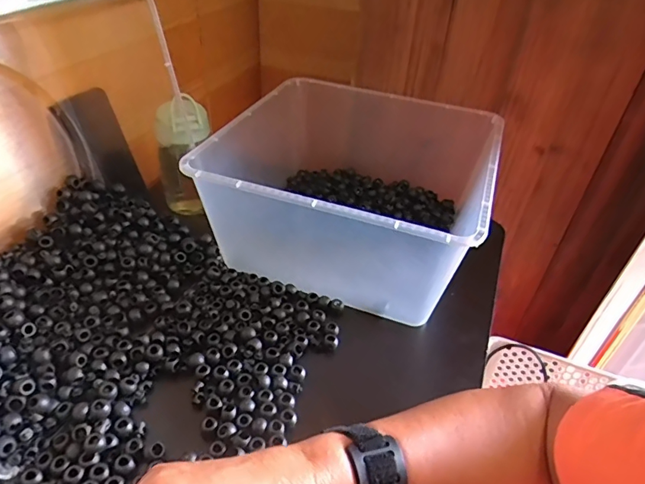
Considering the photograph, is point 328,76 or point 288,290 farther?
point 328,76

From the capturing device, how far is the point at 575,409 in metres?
0.311

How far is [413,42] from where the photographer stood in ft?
2.035

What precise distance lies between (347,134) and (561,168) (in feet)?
1.090

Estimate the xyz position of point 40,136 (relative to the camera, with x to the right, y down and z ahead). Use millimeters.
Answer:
(-308, -115, 494)

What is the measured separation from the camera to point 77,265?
47.2 centimetres

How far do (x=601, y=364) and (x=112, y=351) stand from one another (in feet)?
2.751

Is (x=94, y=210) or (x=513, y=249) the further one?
(x=513, y=249)

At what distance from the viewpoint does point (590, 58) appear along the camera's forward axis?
2.116 feet

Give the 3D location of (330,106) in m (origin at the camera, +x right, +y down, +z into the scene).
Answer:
(0.012, -0.204, 0.680)

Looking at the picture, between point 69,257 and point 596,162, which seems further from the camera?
point 596,162

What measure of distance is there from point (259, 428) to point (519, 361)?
48.0cm

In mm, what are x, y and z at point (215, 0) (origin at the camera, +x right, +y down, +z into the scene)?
(-172, -387, 724)

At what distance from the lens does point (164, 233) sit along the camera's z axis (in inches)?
20.71

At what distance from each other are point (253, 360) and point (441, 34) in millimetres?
490

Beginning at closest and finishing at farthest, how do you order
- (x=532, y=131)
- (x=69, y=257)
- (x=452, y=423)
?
(x=452, y=423), (x=69, y=257), (x=532, y=131)

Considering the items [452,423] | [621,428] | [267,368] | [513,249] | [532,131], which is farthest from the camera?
[513,249]

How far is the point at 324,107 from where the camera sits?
683 mm

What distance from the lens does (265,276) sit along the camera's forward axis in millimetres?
519

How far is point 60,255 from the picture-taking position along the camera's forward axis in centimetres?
46.6

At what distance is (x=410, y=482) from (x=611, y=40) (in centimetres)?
57.6

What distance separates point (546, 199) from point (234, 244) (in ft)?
1.689

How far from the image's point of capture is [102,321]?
0.448m
